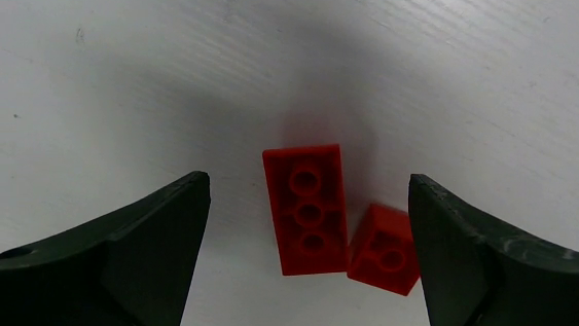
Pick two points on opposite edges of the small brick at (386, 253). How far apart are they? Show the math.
Physical size ~ 3.8 cm
Edges: (376, 286), (401, 210)
Size in pixels = sqrt((401 - 376)**2 + (286 - 210)**2) = 80 px
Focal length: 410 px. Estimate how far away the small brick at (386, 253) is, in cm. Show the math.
Depth = focal length * physical size / size in pixels = 410 * 3.8 / 80 = 19.5 cm
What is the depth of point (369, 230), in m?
0.183
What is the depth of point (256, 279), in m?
0.219
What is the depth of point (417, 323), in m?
0.231
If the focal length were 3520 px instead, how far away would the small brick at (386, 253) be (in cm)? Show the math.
Depth = focal length * physical size / size in pixels = 3520 * 3.8 / 80 = 167.2 cm
